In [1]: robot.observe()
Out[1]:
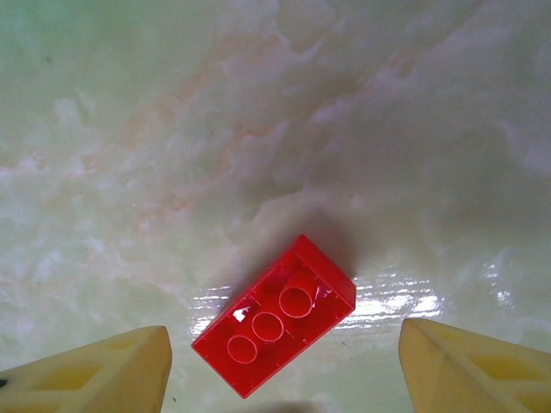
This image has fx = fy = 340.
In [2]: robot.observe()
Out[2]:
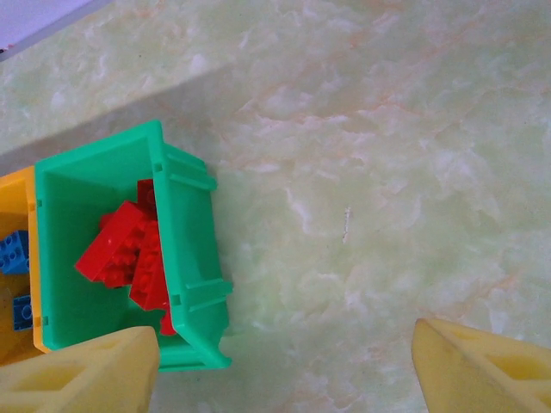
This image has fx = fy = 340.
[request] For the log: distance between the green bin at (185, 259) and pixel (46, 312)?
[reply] Around 0.116 m.
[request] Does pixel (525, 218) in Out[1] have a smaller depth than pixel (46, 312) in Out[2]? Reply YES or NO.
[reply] YES.
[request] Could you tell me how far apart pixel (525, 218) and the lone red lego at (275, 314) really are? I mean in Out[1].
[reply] Around 0.098 m.
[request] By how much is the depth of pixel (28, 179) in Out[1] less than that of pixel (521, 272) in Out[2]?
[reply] 0.045 m.
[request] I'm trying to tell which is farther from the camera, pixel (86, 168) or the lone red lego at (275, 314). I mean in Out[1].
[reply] Pixel (86, 168).
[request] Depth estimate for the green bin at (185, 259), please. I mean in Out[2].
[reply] Around 0.227 m.
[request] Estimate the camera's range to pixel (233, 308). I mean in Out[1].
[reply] Around 0.132 m.
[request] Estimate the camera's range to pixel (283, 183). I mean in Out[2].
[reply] Around 0.279 m.
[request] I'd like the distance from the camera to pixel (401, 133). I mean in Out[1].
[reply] Around 0.125 m.
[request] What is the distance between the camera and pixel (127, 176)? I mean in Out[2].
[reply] Around 0.301 m.
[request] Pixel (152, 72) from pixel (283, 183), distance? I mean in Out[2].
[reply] Around 0.186 m.
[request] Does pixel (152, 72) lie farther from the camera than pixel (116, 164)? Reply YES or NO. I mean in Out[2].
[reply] YES.
